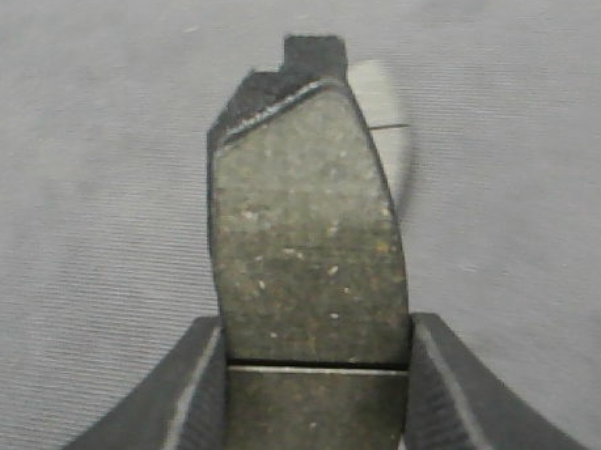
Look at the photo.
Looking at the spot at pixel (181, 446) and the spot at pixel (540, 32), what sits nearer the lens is the spot at pixel (181, 446).
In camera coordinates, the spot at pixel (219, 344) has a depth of 11 centimetres.
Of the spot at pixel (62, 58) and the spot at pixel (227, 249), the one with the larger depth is the spot at pixel (62, 58).
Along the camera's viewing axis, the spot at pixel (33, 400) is 33 centimetres out.
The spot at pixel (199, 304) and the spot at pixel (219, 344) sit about 23 centimetres from each other.
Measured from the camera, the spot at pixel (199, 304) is 34 centimetres away.
